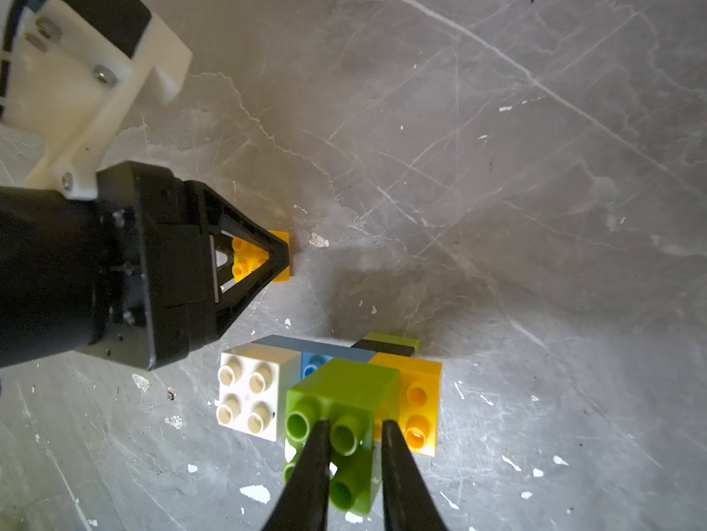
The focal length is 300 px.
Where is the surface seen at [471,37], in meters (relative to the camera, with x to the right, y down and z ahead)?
(0.063, -0.113, 0.158)

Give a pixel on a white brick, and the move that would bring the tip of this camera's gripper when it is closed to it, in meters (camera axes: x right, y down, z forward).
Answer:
(254, 395), offset (-0.042, 0.000, 0.028)

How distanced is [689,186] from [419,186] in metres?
0.117

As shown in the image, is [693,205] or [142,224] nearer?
[142,224]

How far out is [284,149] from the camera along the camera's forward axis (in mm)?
194

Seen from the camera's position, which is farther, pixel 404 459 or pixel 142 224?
pixel 142 224

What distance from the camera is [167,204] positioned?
11.3 centimetres

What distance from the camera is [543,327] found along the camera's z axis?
0.150 m

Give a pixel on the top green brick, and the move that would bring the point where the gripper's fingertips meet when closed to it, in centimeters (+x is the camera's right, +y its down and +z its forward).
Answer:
(344, 390), offset (-0.3, -1.5, -0.3)

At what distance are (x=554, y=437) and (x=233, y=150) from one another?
249 mm

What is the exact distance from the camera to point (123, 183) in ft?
0.346

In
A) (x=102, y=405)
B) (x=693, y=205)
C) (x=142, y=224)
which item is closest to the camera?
(x=142, y=224)

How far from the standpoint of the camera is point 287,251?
18.3 centimetres

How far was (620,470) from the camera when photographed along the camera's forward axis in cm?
14.1

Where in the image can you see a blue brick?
(316,363)

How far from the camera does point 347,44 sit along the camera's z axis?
180 mm

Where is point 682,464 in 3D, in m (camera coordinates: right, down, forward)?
(0.149, 0.084, 0.133)

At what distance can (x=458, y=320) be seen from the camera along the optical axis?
0.162 metres

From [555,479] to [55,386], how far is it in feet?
1.325

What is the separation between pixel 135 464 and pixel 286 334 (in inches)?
7.25
